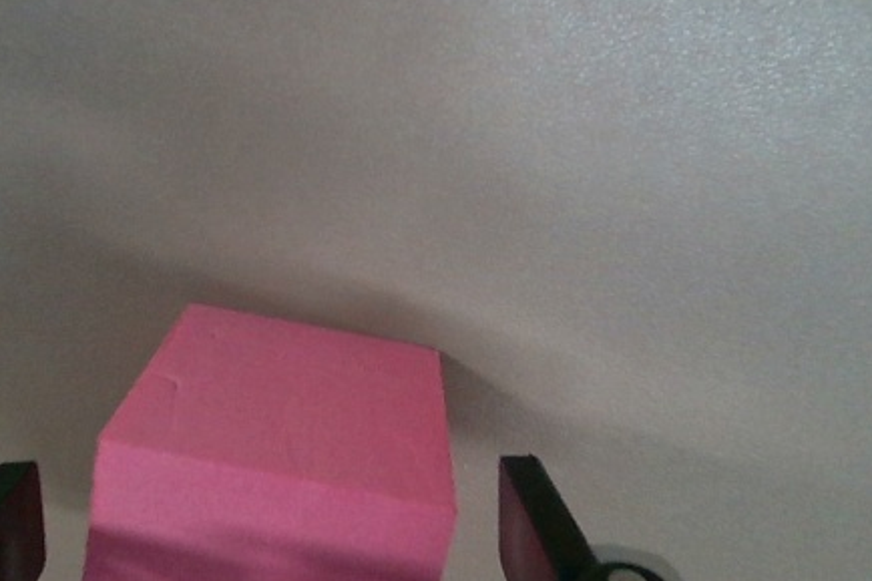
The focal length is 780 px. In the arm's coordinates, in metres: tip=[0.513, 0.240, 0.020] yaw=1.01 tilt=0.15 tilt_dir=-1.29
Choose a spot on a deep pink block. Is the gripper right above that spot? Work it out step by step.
Deep pink block: pixel (276, 495)
Spot straight below the gripper: (273, 469)
Gap right in the image ≈ 0.007 m
Gap up in the image ≈ 0.021 m, after correcting for the viewing angle (in raw pixels, the point is below the landing spot)
Image right, in the arm's axes = (cos(yaw), sin(yaw)) = (cos(1.01), sin(1.01)) = (0.532, 0.847)
Image up, in the arm's axes = (-sin(yaw), cos(yaw)) = (-0.847, 0.532)
Move = gap right × image right + gap up × image up = 0.007 × (0.532, 0.847) + 0.021 × (-0.847, 0.532) = (-0.014, 0.017) m
Target = tip + move = (0.513, 0.240) + (-0.014, 0.017) = (0.499, 0.257) m
Distance to move = √((-0.014)² + 0.017²) = 0.022 m
Lined up (within 0.02 m)? 0.022 ≥ 0.02, so no
